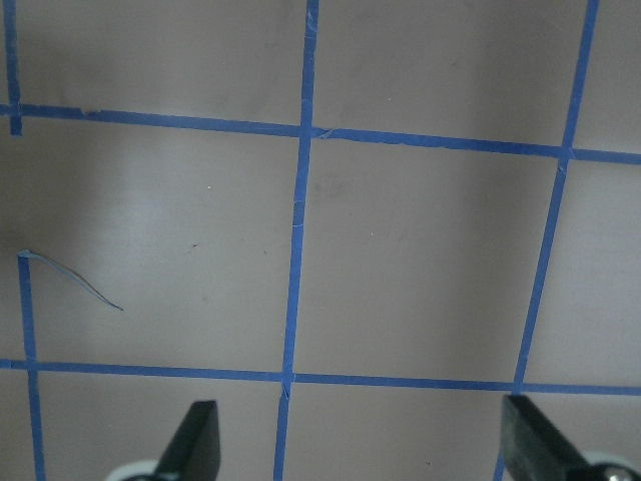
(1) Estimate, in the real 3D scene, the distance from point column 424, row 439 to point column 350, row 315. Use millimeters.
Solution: I get 164 mm.
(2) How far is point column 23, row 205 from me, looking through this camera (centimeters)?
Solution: 41.2 cm, roughly.
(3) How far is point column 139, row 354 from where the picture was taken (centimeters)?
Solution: Approximately 45.2 cm.
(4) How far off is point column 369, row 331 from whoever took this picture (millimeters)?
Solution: It's about 459 mm away.
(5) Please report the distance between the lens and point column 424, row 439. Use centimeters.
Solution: Point column 424, row 439 sits about 49.2 cm away.
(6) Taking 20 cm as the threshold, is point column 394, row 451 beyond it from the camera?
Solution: yes
